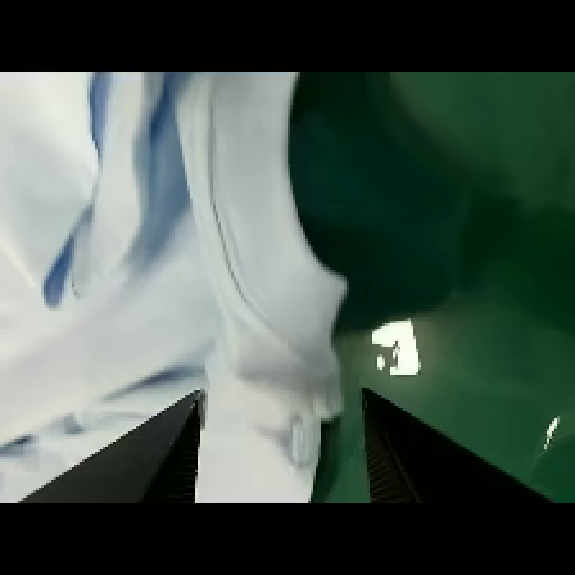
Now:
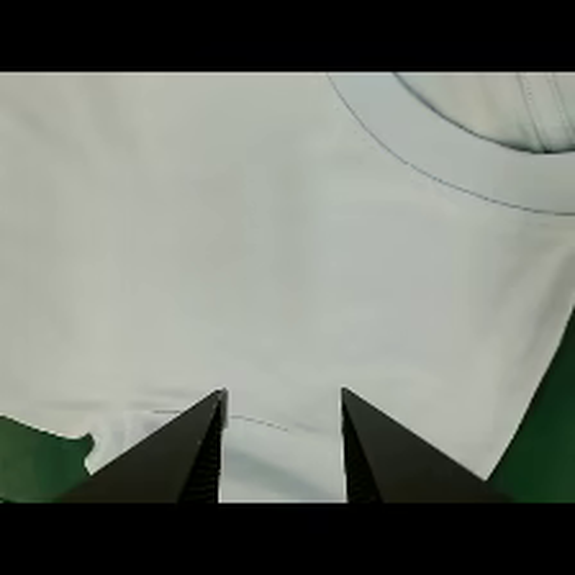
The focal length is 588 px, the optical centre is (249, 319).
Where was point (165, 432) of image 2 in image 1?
on the gripper
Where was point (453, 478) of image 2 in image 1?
on the gripper
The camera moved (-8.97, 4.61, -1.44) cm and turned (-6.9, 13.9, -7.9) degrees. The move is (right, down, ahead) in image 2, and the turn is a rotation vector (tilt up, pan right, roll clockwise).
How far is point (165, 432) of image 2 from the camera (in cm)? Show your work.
In image 1: it moves with the camera, so can't triangulate
Depth by eye: about 13.5 cm
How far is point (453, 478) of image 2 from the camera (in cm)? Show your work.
In image 1: it moves with the camera, so can't triangulate
Depth by eye: about 11.2 cm
